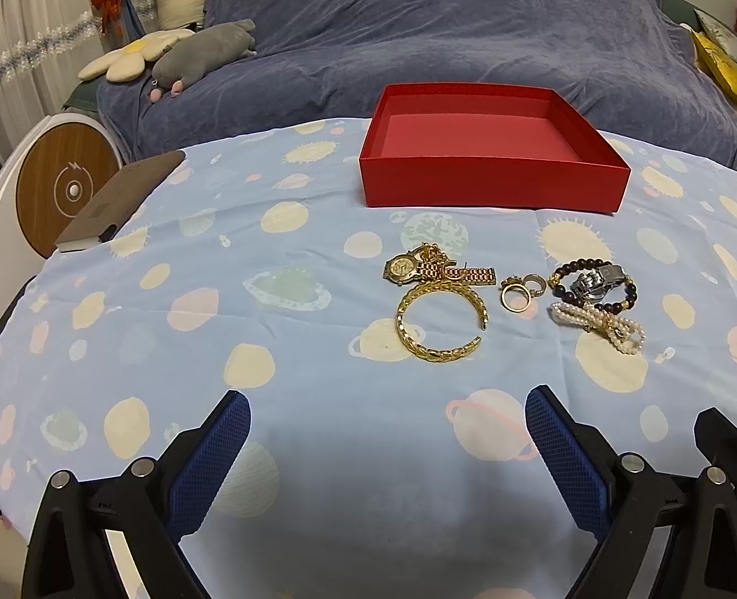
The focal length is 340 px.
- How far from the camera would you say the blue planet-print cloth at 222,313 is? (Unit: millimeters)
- 238 millimeters.
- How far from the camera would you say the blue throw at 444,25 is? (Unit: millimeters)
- 872 millimeters.
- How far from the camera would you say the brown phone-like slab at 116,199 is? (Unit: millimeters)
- 384 millimeters.
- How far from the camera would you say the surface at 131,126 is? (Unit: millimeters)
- 877 millimeters.
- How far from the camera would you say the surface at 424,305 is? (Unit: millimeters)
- 221 millimeters.
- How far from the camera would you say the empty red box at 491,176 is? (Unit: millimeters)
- 256 millimeters.
